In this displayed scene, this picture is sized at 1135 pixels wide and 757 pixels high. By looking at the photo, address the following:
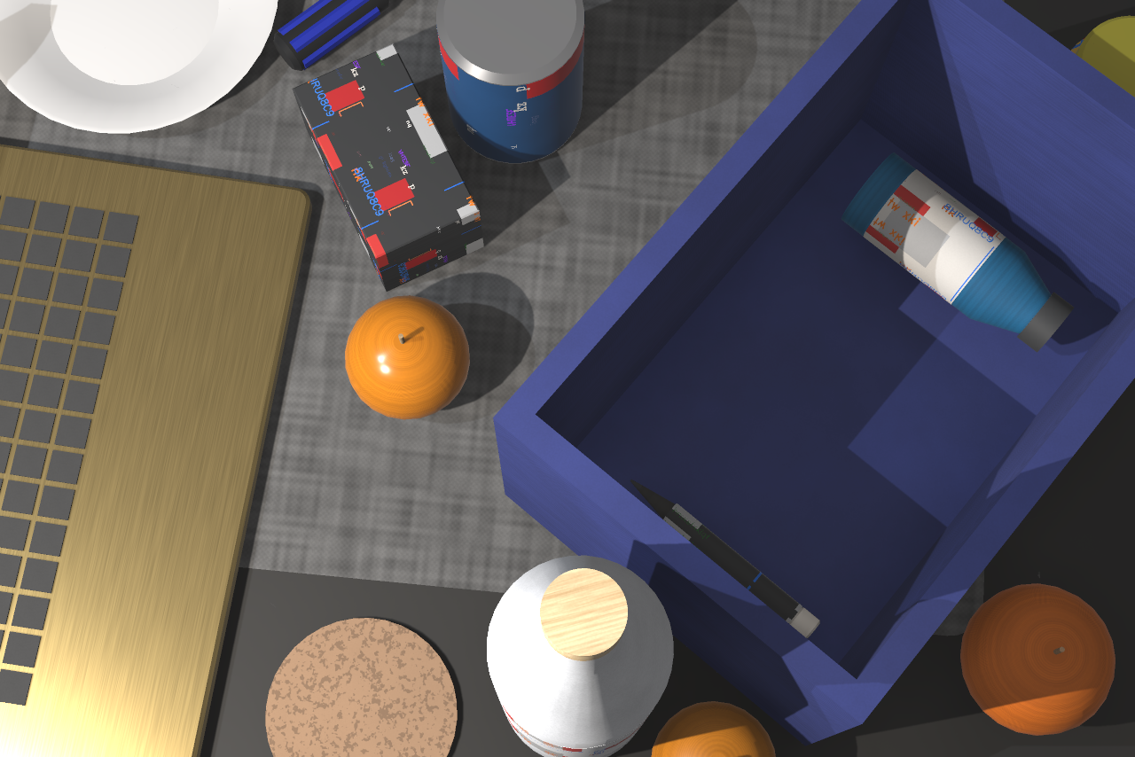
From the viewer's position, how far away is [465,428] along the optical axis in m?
0.916

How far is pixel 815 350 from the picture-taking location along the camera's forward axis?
3.033 feet

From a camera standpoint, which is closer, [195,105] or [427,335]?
[427,335]

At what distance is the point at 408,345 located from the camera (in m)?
0.866

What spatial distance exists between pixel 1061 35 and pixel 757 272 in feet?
0.742

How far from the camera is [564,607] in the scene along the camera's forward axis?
591mm

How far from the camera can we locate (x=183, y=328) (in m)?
0.917

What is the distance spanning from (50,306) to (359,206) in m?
0.178

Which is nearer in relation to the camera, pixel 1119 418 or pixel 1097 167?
pixel 1097 167

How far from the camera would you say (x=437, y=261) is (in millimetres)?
927

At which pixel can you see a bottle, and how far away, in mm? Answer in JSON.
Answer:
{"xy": [579, 656], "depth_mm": 588}

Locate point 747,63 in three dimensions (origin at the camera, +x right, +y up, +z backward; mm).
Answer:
(101, 177, -971)

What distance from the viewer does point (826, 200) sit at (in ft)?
3.106

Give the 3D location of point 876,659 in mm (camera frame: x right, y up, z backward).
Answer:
(128, -116, -717)

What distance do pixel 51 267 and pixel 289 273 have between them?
12.7cm

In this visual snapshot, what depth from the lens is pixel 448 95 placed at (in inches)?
36.31

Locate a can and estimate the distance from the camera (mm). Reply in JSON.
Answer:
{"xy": [512, 74], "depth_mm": 849}

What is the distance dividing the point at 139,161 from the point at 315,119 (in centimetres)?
11.9

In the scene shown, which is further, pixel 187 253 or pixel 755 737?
pixel 187 253
